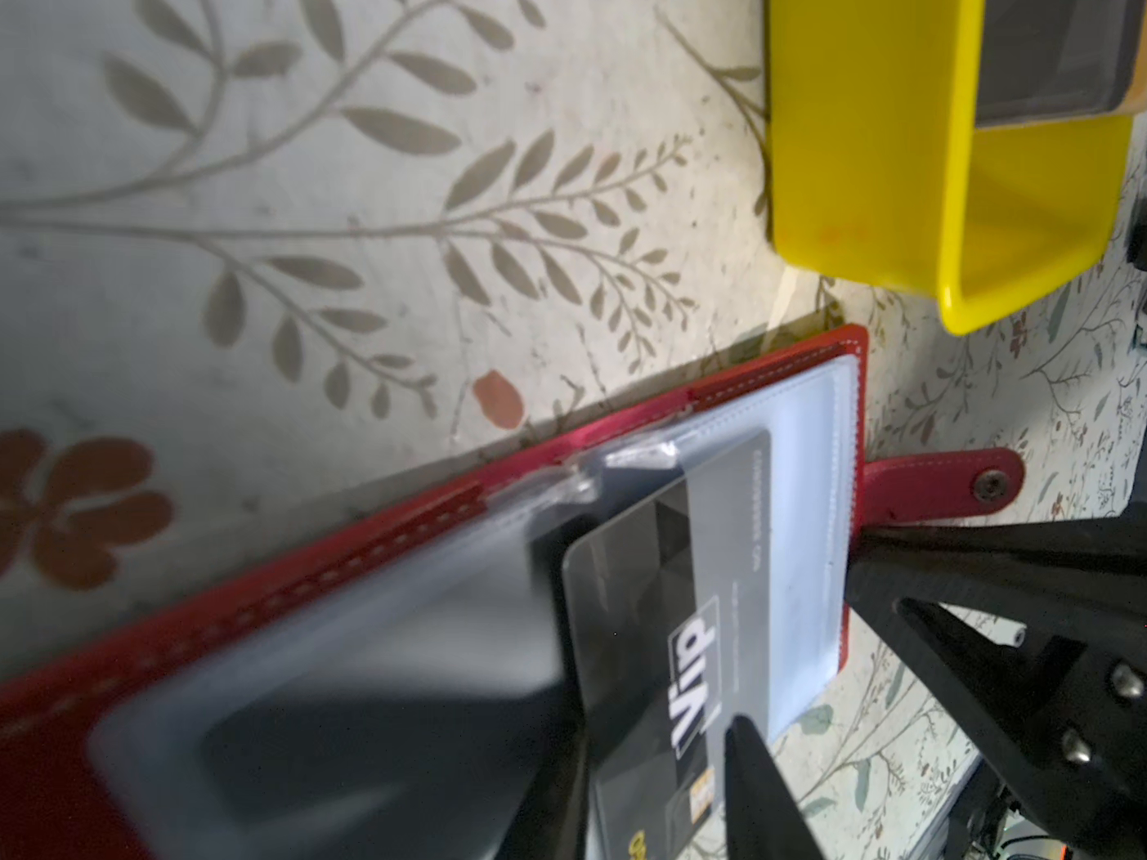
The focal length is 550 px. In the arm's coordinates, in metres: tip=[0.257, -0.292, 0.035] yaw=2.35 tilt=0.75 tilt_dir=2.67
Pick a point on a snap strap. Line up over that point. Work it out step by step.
Snap strap: pixel (949, 481)
Going straight down, the gripper lands at: (632, 729)
Error right in the picture ≈ 0.103 m
Error up in the picture ≈ 0.023 m
Picture right, in the arm's axes = (cos(yaw), sin(yaw)) = (cos(2.35), sin(2.35)) = (-0.703, 0.711)
Picture up, in the arm's axes = (-sin(yaw), cos(yaw)) = (-0.711, -0.703)
Move = error right × picture right + error up × picture up = 0.103 × (-0.703, 0.711) + 0.023 × (-0.711, -0.703) = (-0.089, 0.057) m
Target = tip + move = (0.257, -0.292) + (-0.089, 0.057) = (0.168, -0.235) m
Length of the move = √((-0.089)² + 0.057²) = 0.106 m
Lined up before the move (within 0.02 m)? 0.106 ≥ 0.02, so no
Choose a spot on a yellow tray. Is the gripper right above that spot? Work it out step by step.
Yellow tray: pixel (871, 159)
Going straight down, the gripper lands at: (632, 729)
Error right in the picture ≈ 0.038 m
Error up in the picture ≈ 0.091 m
Picture right, in the arm's axes = (cos(yaw), sin(yaw)) = (cos(2.35), sin(2.35)) = (-0.703, 0.711)
Picture up, in the arm's axes = (-sin(yaw), cos(yaw)) = (-0.711, -0.703)
Move = error right × picture right + error up × picture up = 0.038 × (-0.703, 0.711) + 0.091 × (-0.711, -0.703) = (-0.091, -0.037) m
Target = tip + move = (0.257, -0.292) + (-0.091, -0.037) = (0.166, -0.329) m
Length of the move = √((-0.091)² + (-0.037)²) = 0.098 m
Lined up (within 0.02 m)? 0.098 ≥ 0.02, so no
